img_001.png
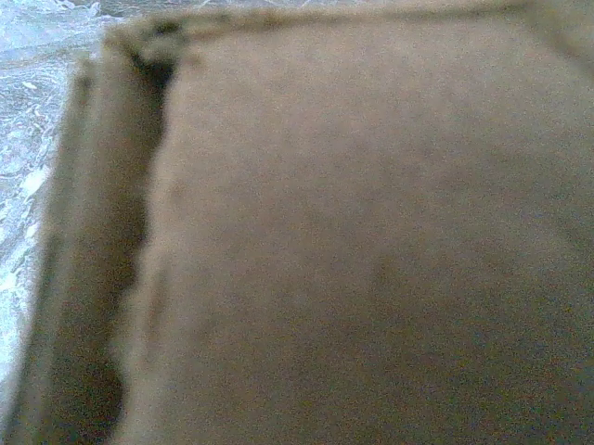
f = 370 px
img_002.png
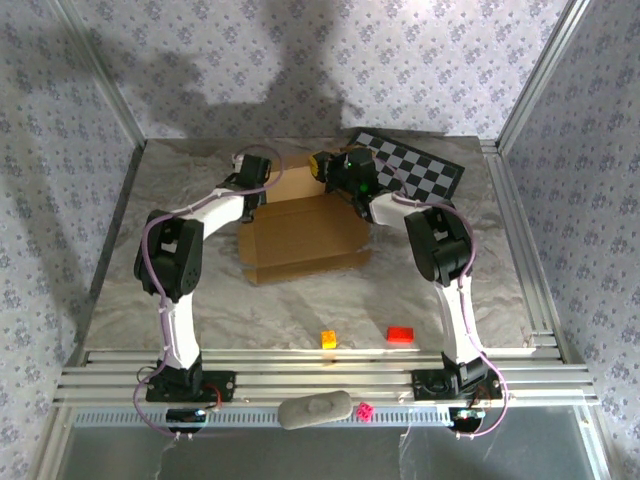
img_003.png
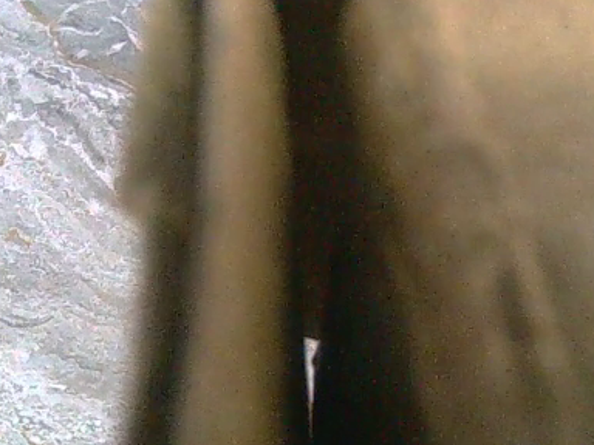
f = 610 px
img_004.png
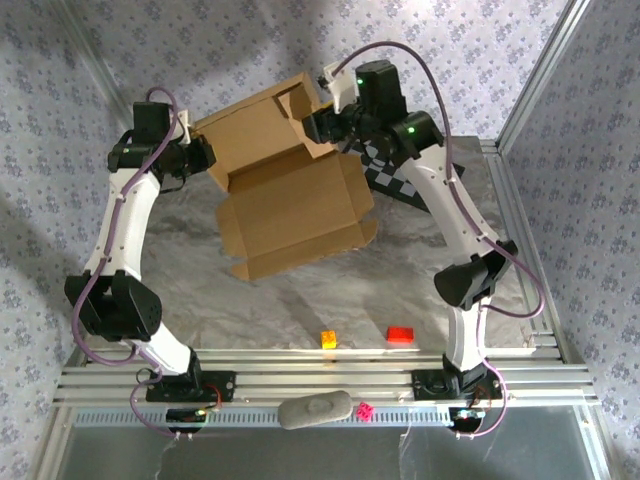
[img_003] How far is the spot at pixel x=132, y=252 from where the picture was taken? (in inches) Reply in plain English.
Around 14.5 inches.
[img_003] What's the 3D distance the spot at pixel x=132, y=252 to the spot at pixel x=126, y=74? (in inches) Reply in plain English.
Looks like 4.6 inches.
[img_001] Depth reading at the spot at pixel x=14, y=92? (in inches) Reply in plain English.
10.0 inches, roughly.
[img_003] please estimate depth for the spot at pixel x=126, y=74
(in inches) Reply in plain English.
15.6 inches or so.
